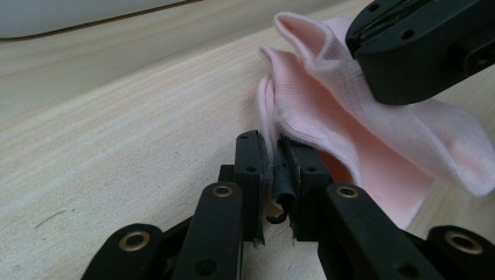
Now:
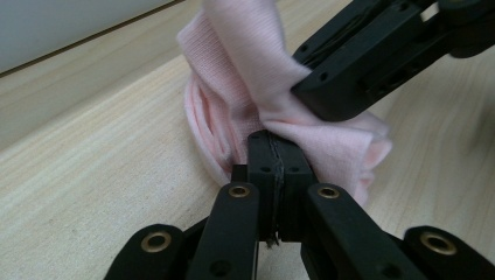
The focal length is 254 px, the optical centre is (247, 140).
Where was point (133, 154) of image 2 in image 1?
[222, 103]
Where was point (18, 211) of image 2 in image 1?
[131, 129]
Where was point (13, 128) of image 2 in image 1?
[124, 64]
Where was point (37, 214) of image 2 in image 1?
[146, 134]
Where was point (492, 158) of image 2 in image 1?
out of view
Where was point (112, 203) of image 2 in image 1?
[206, 138]
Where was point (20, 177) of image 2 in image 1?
[131, 103]
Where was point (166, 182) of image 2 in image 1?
hidden
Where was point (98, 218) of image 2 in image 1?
[195, 147]
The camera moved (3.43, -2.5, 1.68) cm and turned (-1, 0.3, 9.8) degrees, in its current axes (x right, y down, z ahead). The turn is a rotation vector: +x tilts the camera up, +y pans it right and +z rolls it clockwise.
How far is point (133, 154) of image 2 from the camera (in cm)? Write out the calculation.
In image 1: (222, 103)
Lens distortion: small
Corrected for the turn = (222, 103) rotated by (1, -0.3, -9.8) degrees = (214, 103)
Shift in x = 214 − 133 = 81 px
Pixels from centre = 214 − 247 = -33 px
Depth = (focal length × move right − pixels from centre × move ahead) / shift = (254 × 3.43 − (-33) × 1.68) / 81 = (871.22 − (-55.44)) / 81 = 926.66 / 81 = 11.4 cm
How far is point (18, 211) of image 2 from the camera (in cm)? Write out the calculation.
In image 1: (131, 129)
Lens distortion: small
Corrected for the turn = (131, 129) rotated by (1, -0.3, -9.8) degrees = (129, 145)
Shift in x = 129 − 18 = 111 px
Pixels from centre = 129 − 247 = -118 px
Depth = (focal length × move right − pixels from centre × move ahead) / shift = (254 × 3.43 − (-118) × 1.68) / 111 = (871.22 − (-198.24)) / 111 = 1069.46 / 111 = 9.6 cm
